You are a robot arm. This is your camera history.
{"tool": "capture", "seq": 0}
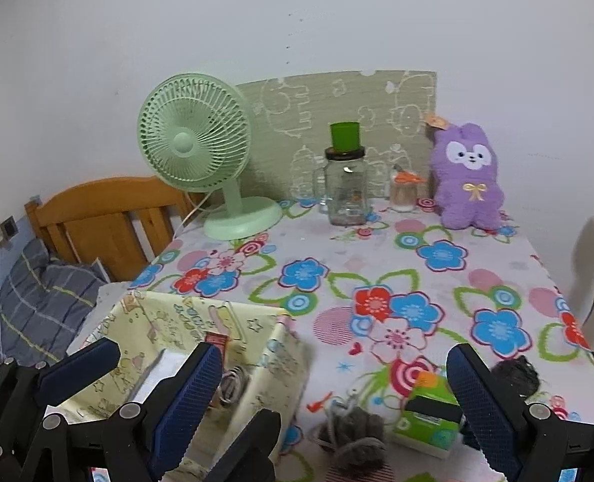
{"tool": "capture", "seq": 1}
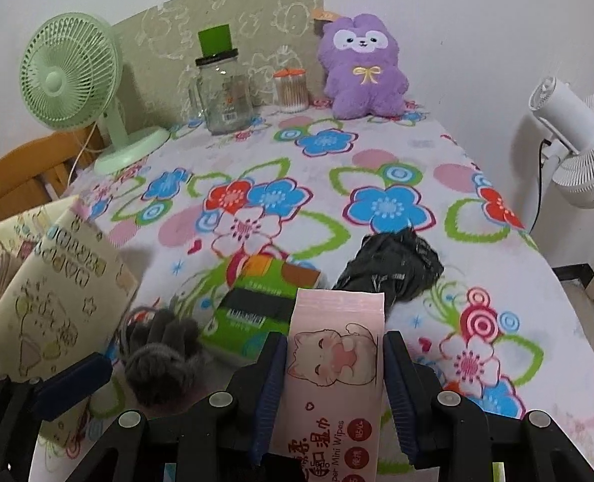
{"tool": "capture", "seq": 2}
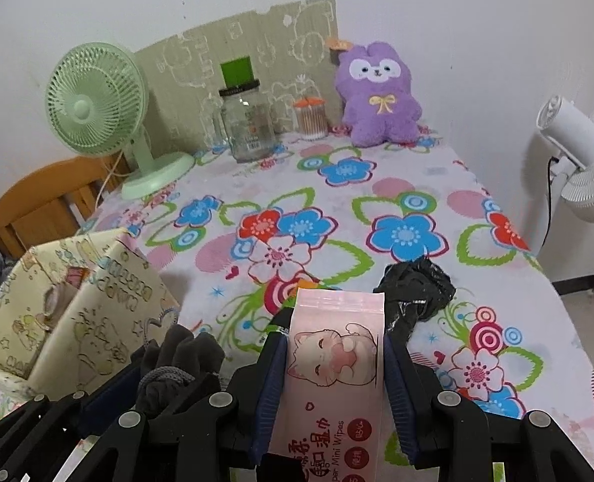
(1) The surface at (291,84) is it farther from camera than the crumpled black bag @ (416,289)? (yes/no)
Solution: Yes
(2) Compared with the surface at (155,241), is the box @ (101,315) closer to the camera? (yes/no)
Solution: Yes
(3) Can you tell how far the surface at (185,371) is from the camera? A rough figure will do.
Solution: Roughly 13 centimetres
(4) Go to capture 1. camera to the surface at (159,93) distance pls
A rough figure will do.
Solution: Roughly 58 centimetres
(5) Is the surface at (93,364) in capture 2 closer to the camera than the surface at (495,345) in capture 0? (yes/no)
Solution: Yes
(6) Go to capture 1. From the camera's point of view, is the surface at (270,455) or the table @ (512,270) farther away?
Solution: The table @ (512,270)
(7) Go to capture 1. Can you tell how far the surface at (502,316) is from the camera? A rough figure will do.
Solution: Roughly 17 centimetres
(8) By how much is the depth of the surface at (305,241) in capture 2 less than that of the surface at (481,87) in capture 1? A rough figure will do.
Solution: 21 centimetres
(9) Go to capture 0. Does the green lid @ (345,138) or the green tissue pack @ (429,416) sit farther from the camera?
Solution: The green lid
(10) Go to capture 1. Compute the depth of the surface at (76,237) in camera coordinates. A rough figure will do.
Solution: Roughly 18 centimetres
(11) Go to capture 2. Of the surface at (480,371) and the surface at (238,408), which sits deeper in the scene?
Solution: The surface at (480,371)
